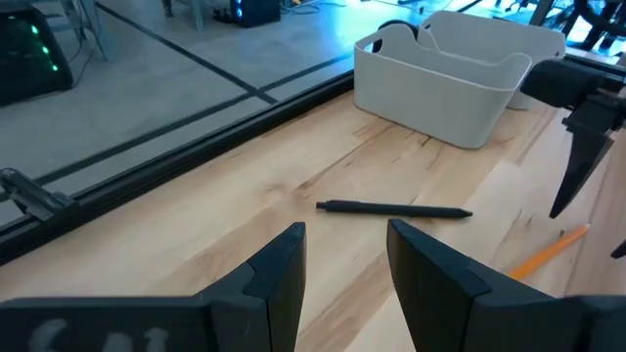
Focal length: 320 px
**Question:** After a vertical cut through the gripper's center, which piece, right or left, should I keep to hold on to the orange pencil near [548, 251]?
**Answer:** right

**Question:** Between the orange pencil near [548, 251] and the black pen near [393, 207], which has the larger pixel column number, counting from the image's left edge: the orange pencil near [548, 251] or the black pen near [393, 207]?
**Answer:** the orange pencil

